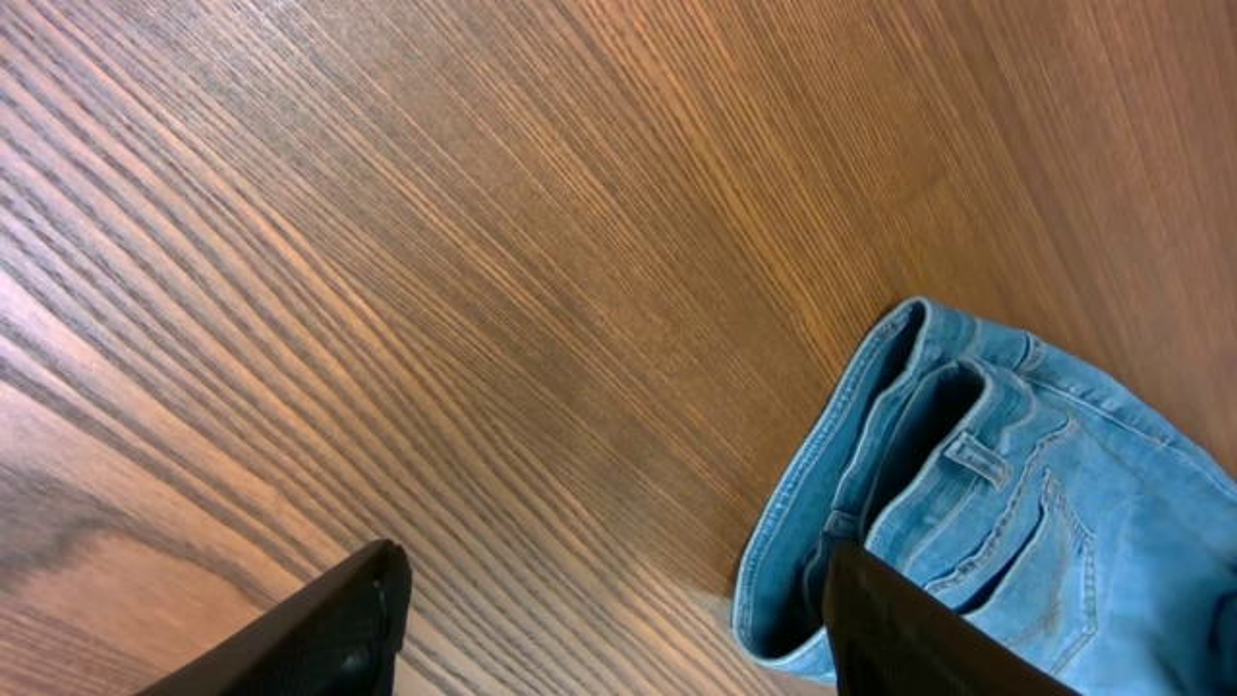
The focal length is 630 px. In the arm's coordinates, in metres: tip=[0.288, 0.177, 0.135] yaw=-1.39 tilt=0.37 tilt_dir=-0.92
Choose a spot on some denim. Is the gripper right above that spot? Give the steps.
Denim: pixel (986, 463)
Going straight down, the gripper lands at: (484, 329)
Offset right in the image ≈ 0.209 m
Offset up in the image ≈ -0.066 m
Image right, in the arm's axes = (cos(yaw), sin(yaw)) = (cos(-1.39), sin(-1.39)) = (0.180, -0.984)
Image up, in the arm's axes = (-sin(yaw), cos(yaw)) = (0.984, 0.180)
Move = offset right × image right + offset up × image up = 0.209 × (0.180, -0.984) + (-0.066) × (0.984, 0.180) = (-0.027, -0.218) m
Goal = tip + move = (0.288, 0.177) + (-0.027, -0.218) = (0.261, -0.041) m
Length of the move = √((-0.027)² + (-0.218)²) = 0.220 m
Lined up (within 0.02 m)? 0.220 ≥ 0.02, so no
